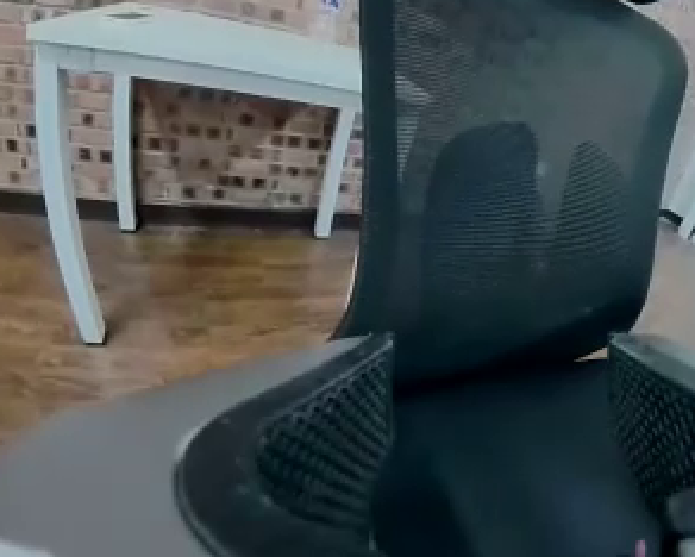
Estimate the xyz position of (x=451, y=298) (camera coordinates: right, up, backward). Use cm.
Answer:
(10.5, -2.4, -37.7)

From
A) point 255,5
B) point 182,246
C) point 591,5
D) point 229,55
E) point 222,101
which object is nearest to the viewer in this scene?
point 591,5

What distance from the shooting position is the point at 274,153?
1.278 meters

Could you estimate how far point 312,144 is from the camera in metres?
1.283

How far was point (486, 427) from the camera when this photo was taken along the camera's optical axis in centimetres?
41.4

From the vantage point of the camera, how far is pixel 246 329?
1103 millimetres

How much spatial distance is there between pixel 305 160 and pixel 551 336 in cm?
110.5

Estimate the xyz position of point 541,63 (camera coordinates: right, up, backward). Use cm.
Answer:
(19.8, 23.0, -29.8)

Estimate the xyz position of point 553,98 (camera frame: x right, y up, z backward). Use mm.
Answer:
(217, 193, -312)

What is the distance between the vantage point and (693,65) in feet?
4.422

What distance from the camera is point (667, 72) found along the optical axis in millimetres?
302

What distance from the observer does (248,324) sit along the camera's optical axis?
111.8 cm

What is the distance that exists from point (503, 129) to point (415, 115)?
98 millimetres

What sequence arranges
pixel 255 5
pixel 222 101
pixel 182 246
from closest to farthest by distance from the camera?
1. pixel 255 5
2. pixel 222 101
3. pixel 182 246

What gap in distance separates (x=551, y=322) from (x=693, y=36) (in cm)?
256.8

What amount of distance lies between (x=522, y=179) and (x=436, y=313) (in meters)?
0.171

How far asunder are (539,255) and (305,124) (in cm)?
106.1

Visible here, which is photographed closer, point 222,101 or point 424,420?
point 424,420

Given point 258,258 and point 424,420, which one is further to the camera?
point 258,258

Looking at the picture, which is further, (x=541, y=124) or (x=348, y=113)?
(x=348, y=113)

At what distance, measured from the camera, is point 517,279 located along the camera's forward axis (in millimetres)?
381

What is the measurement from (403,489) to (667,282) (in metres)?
1.980

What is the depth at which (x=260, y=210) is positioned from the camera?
1416 millimetres
